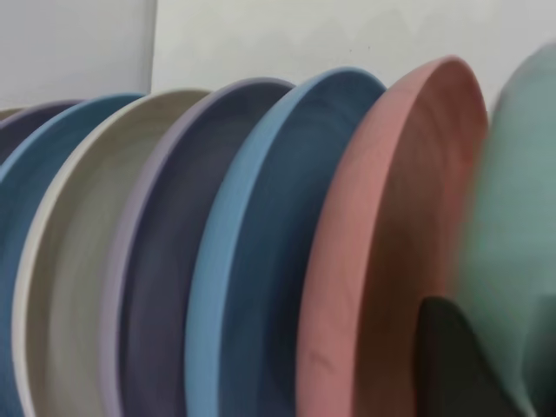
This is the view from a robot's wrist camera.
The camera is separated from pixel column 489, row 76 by thirty-two centimetres.
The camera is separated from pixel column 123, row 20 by forty-five centimetres.
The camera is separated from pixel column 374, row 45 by thirty-five centimetres.
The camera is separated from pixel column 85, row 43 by forty-three centimetres.
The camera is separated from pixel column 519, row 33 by thirty-one centimetres.
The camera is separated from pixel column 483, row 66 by thirty-two centimetres.
